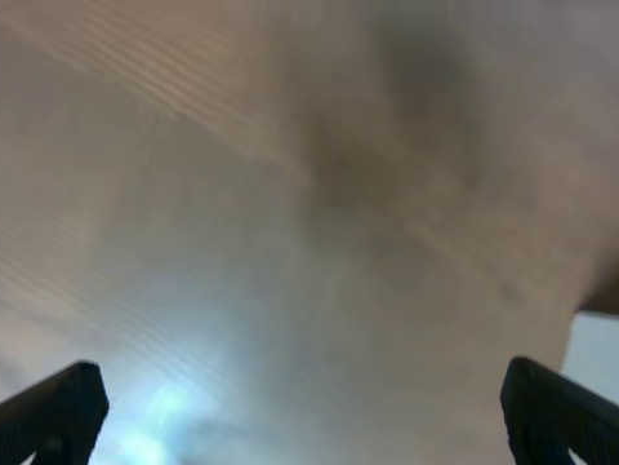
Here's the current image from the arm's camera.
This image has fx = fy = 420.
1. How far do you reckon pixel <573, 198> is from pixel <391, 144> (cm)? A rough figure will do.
About 16 cm.
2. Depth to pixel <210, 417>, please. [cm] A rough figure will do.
About 31 cm.
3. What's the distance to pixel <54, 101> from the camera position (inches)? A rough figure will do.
About 13 in.
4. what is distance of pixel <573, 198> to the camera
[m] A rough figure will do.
About 0.36 m.
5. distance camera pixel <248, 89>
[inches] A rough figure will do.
About 13 in.
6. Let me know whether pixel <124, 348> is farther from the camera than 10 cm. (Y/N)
Y.
